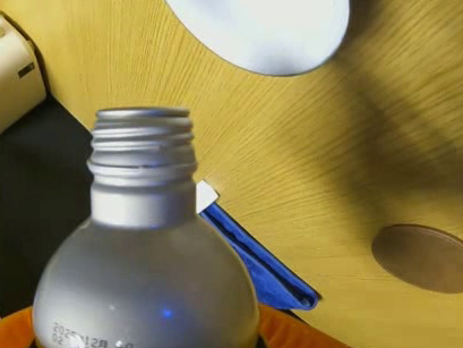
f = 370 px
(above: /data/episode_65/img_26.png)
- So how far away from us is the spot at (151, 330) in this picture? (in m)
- 0.073 meters.
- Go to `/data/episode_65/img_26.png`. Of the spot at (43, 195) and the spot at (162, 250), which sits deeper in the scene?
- The spot at (43, 195) sits farther back.
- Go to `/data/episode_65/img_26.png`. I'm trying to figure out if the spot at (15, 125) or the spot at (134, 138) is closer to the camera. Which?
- The nearer one is the spot at (134, 138).
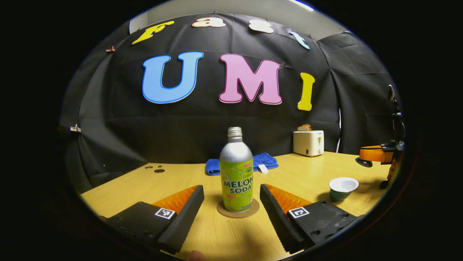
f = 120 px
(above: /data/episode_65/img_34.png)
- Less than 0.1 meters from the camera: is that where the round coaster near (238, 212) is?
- no
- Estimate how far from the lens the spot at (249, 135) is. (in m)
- The spot at (249, 135) sits about 0.593 meters away.
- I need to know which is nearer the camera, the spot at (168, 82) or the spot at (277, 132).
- It looks like the spot at (168, 82) is nearer.
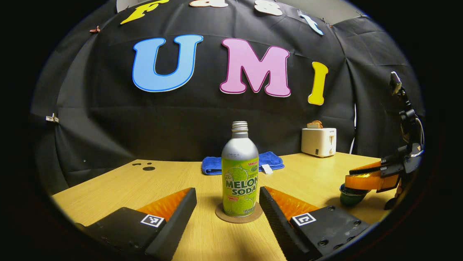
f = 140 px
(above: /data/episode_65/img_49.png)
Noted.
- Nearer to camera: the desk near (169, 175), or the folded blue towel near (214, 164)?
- The desk sits closer.
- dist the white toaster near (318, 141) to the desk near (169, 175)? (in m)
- approx 0.703 meters
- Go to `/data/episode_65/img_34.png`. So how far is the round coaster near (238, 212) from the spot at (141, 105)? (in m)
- Estimated: 0.636 meters.
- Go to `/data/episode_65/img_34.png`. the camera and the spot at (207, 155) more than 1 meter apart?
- no
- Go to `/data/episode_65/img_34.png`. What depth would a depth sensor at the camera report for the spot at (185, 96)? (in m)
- I'd estimate 0.487 meters.
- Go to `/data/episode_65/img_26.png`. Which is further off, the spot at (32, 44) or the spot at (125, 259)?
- the spot at (32, 44)
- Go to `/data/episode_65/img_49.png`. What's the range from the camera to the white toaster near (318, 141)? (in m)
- Looks like 0.579 meters.
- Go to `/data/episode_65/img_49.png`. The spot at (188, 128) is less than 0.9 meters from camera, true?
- yes
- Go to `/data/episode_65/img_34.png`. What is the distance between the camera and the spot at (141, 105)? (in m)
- It's 0.441 meters away.
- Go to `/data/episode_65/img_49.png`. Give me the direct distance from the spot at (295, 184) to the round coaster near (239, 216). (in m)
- I get 0.217 meters.
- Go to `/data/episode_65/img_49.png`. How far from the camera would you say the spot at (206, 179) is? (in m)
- Approximately 0.419 meters.
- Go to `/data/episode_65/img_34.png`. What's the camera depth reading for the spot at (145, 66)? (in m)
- Around 0.402 meters.
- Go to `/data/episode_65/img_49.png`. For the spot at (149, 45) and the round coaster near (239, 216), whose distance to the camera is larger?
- The spot at (149, 45) lies farther out.
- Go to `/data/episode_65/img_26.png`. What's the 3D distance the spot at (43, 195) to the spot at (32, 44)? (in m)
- ~0.258 meters
